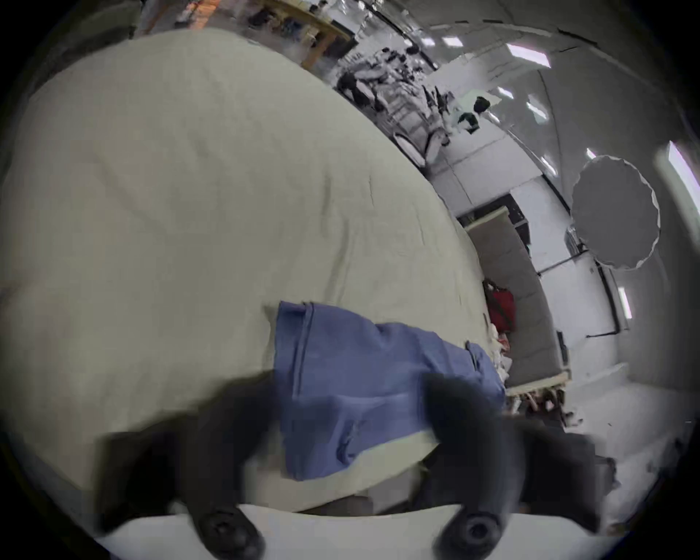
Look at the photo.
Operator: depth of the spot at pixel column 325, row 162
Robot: About 0.315 meters from the camera.
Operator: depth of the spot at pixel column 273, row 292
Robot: About 0.170 meters from the camera.
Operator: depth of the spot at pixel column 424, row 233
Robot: About 0.532 meters from the camera.
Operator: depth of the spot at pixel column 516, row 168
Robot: About 2.030 meters from the camera.
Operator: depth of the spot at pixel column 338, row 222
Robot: About 0.271 meters from the camera.
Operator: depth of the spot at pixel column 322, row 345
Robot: About 0.176 meters from the camera.
